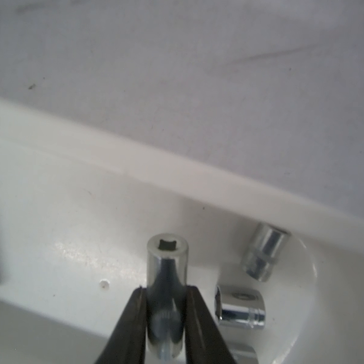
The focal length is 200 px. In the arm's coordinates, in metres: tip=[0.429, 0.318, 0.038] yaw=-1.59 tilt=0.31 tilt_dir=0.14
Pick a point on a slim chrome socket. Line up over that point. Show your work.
Slim chrome socket: at (167, 261)
Going straight down, the gripper lands at: (168, 298)
Error right in the image ≈ 0.000 m
Error up in the image ≈ 0.026 m
Image right, in the arm's axes = (cos(yaw), sin(yaw)) = (cos(-1.59), sin(-1.59)) = (-0.019, -1.000)
Image up, in the arm's axes = (-sin(yaw), cos(yaw)) = (1.000, -0.019)
Move = error right × image right + error up × image up = 0.000 × (-0.019, -1.000) + 0.026 × (1.000, -0.019) = (0.026, 0.000) m
Target = tip + move = (0.429, 0.318) + (0.026, 0.000) = (0.455, 0.318) m
Distance to move = √(0.026² + 0.000²) = 0.026 m
Lined up already (within 0.02 m)? 0.026 ≥ 0.02, so no
